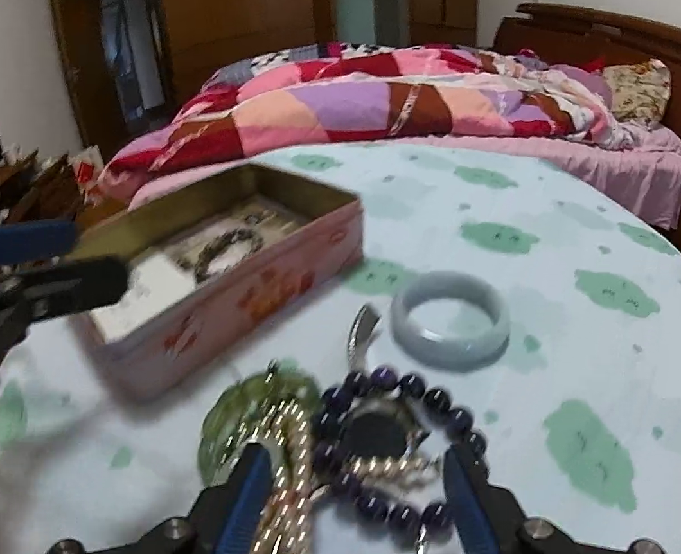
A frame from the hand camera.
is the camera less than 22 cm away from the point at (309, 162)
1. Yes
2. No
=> 2.
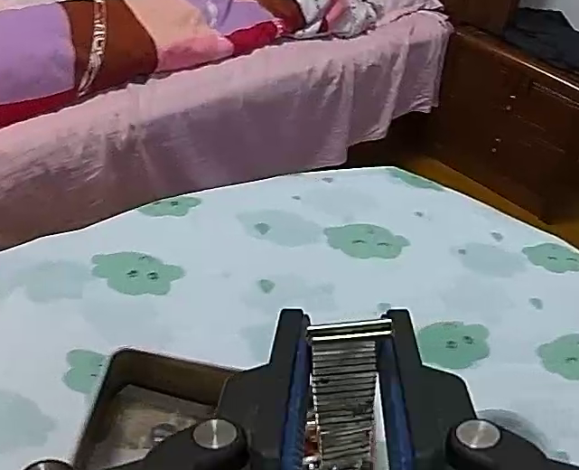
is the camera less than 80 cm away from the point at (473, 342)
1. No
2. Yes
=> 2.
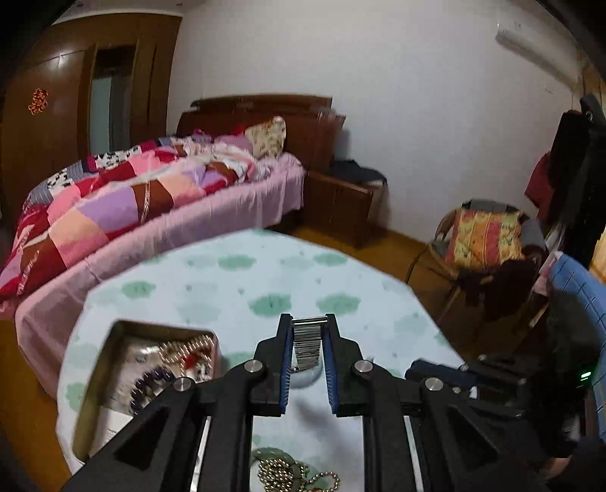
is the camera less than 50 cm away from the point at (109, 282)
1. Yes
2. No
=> 1.
